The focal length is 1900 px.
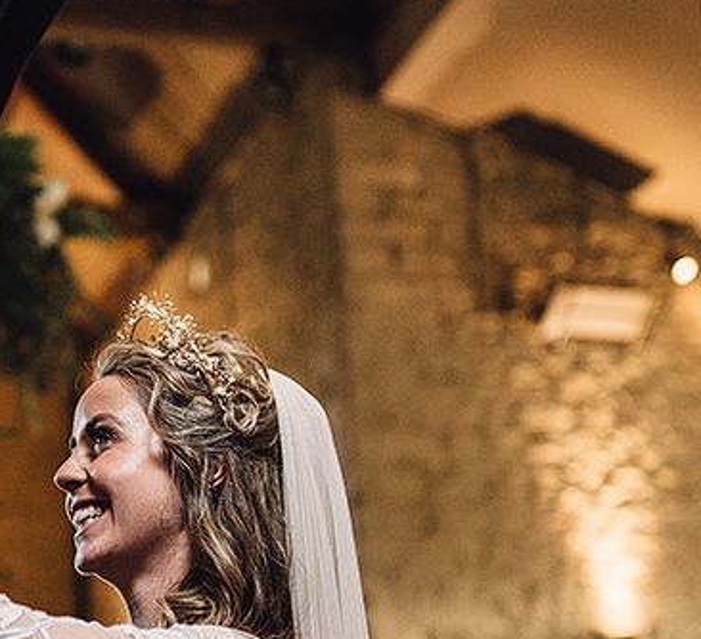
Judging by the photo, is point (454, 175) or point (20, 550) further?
point (20, 550)

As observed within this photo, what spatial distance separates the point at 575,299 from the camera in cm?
884

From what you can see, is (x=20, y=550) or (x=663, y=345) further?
(x=20, y=550)

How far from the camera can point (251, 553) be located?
6.65ft

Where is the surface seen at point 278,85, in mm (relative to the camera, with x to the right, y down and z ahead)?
(-345, -1123, 9186)

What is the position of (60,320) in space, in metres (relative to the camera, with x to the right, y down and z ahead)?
(-0.86, 0.00, 5.64)

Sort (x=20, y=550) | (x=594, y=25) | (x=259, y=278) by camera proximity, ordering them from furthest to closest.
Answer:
1. (x=20, y=550)
2. (x=259, y=278)
3. (x=594, y=25)

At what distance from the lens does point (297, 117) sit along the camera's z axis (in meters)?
9.29

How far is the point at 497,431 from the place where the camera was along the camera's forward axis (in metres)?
8.71

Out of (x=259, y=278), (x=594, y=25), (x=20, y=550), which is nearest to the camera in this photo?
(x=594, y=25)

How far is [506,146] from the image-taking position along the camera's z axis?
9.19 m

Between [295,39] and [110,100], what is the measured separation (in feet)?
7.12

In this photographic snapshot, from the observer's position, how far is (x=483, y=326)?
8.86 m

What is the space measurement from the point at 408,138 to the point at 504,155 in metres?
0.48

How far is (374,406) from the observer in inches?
334

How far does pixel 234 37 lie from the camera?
897 cm

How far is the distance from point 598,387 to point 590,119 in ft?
4.10

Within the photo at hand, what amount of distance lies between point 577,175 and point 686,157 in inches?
23.9

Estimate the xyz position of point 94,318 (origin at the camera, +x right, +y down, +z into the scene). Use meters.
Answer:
(-0.87, 0.00, 6.47)

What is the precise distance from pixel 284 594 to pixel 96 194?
925cm

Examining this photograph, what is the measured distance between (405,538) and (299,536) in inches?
251

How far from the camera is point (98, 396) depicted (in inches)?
81.9

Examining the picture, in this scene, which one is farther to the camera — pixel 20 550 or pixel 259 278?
pixel 20 550
